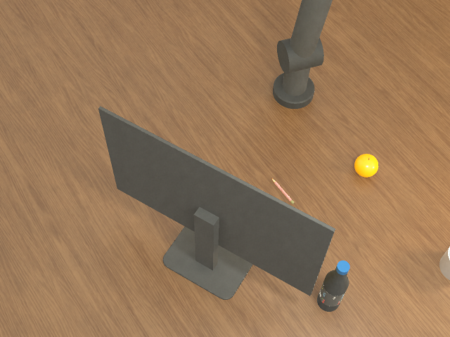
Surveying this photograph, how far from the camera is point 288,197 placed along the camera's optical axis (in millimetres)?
1896

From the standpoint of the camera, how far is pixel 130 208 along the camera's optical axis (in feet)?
6.150

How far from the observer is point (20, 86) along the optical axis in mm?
2098

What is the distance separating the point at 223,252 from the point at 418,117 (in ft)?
2.541

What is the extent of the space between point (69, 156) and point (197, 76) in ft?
1.612

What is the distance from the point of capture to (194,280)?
1.754 meters

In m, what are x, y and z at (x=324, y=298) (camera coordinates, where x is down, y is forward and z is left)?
(0.332, 1.672, -0.253)

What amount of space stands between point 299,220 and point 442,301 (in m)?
0.630

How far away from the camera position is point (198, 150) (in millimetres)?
1984

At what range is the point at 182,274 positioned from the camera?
1762 mm

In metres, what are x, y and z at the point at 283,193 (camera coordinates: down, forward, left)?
(0.072, 1.906, -0.170)

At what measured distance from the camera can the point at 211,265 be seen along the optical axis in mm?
1749

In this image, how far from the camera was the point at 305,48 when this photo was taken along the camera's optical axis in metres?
1.853

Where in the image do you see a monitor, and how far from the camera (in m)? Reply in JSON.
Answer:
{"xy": [215, 213], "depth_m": 1.551}

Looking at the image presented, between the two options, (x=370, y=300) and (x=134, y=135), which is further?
(x=370, y=300)

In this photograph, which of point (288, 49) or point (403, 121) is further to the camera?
point (403, 121)

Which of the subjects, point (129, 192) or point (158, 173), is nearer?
point (158, 173)

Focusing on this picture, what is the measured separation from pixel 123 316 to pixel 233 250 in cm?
33.8
